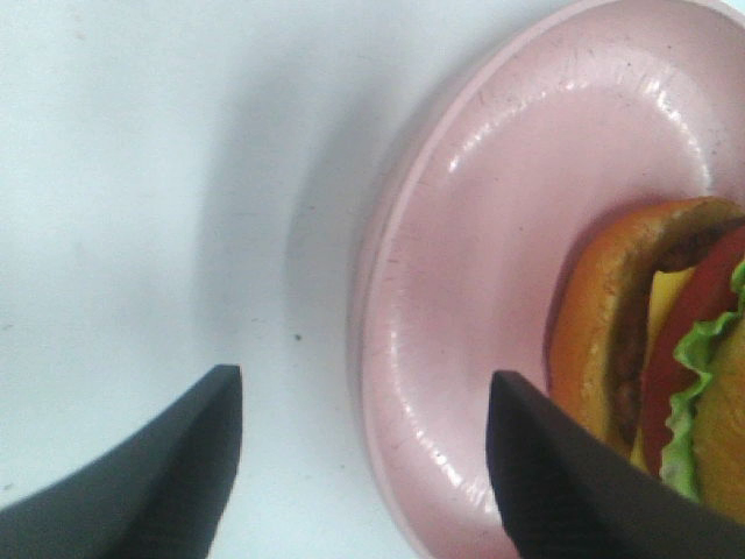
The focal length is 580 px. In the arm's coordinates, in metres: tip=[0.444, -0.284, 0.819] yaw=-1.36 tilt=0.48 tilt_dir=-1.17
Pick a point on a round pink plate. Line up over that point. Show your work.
Round pink plate: pixel (609, 110)
Spot straight below the gripper: (276, 314)
Offset right in the picture: about 0.116 m
Offset up in the picture: about 0.058 m
Picture right, in the arm's axes = (cos(yaw), sin(yaw)) = (cos(-1.36), sin(-1.36)) = (0.209, -0.978)
Picture up, in the arm's axes = (-sin(yaw), cos(yaw)) = (0.978, 0.209)
Move = offset right * picture right + offset up * picture up = 0.116 * (0.209, -0.978) + 0.058 * (0.978, 0.209) = (0.081, -0.101) m
Target = tip + move = (0.444, -0.284) + (0.081, -0.101) = (0.525, -0.385) m
Distance to move = sqrt(0.081^2 + (-0.101)^2) = 0.129 m
Lined up before moving (within 0.02 m)? 0.129 >= 0.02, so no
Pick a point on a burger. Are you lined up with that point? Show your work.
Burger: pixel (647, 337)
Spot straight below the gripper: (276, 314)
Offset right in the picture: about 0.099 m
Offset up in the picture: about -0.007 m
Picture right, in the arm's axes = (cos(yaw), sin(yaw)) = (cos(-1.36), sin(-1.36)) = (0.209, -0.978)
Picture up, in the arm's axes = (-sin(yaw), cos(yaw)) = (0.978, 0.209)
Move = offset right * picture right + offset up * picture up = 0.099 * (0.209, -0.978) + (-0.007) * (0.978, 0.209) = (0.014, -0.098) m
Target = tip + move = (0.444, -0.284) + (0.014, -0.098) = (0.458, -0.382) m
Distance to move = sqrt(0.014^2 + (-0.098)^2) = 0.099 m
Lined up (within 0.02 m)? 0.099 >= 0.02, so no
